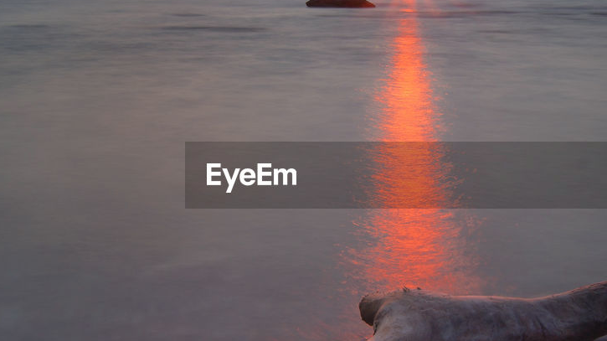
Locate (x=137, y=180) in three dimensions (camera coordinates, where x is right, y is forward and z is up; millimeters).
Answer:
(-1346, 5922, -82)

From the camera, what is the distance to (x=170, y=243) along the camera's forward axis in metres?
4.54

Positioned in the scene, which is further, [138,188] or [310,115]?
[310,115]

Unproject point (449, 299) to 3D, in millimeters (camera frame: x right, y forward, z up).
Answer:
(541, 2626, -479)

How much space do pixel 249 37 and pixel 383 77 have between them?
10.9 meters

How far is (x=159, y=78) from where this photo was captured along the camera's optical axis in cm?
1252

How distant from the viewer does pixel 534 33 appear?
77.7 ft

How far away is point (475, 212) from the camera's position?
16.3 feet

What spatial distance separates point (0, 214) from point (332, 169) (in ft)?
8.57

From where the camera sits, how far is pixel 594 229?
460 centimetres

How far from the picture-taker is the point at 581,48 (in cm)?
1828

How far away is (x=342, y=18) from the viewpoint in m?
32.9

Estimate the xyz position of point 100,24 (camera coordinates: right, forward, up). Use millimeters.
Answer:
(-8226, 29609, 5910)

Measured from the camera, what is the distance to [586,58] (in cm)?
1565

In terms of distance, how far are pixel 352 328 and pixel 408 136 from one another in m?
4.25

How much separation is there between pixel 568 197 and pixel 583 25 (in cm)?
2593

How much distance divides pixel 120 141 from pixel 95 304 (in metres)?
3.85

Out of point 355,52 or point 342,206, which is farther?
point 355,52

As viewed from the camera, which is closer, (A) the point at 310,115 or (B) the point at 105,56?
(A) the point at 310,115

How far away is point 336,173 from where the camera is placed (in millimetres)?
6041

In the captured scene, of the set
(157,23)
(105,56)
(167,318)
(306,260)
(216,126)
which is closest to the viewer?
(167,318)

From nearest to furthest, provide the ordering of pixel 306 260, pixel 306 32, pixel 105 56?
pixel 306 260, pixel 105 56, pixel 306 32

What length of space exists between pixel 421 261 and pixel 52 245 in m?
2.28
